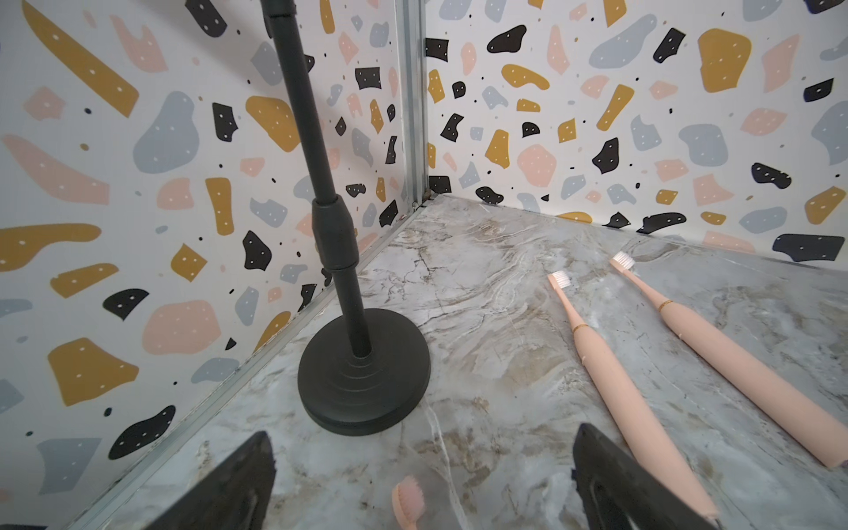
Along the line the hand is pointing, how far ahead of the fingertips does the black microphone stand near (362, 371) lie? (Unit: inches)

4.8

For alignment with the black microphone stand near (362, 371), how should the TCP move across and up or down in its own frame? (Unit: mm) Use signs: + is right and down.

(-46, 87)

